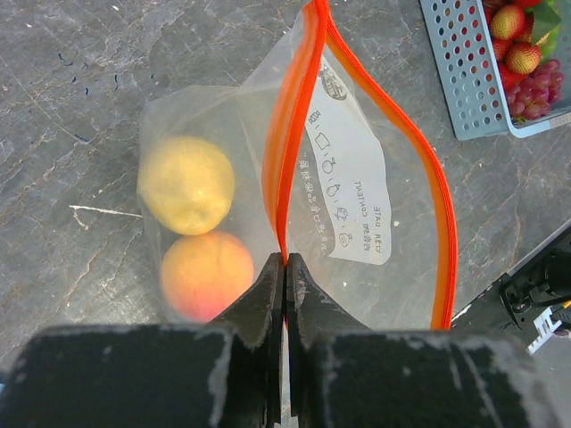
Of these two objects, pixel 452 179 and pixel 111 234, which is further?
pixel 452 179

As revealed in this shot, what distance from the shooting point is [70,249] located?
0.30m

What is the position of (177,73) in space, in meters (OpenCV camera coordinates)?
(-0.110, -0.135, 0.335)

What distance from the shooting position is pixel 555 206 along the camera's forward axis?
51.8 centimetres

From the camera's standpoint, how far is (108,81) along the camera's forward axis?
1.033ft

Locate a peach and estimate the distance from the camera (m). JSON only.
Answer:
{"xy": [207, 275], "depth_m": 0.275}

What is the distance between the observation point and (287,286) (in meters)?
0.11

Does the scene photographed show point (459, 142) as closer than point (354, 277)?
No

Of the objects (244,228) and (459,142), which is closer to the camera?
(244,228)

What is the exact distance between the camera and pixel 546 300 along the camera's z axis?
1.620 ft

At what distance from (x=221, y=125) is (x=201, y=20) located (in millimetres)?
109

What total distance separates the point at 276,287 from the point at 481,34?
1.302 ft

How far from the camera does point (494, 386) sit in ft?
0.10

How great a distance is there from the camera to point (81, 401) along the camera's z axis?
0.097ft

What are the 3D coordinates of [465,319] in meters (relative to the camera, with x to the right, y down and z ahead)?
(0.229, 0.140, 0.455)

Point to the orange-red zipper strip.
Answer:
(294, 116)

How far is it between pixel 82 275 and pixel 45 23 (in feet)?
0.73

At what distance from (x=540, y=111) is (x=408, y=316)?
1.013ft

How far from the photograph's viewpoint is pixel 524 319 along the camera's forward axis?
1.593 ft

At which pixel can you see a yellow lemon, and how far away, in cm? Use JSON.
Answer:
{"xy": [186, 183], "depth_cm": 25.4}
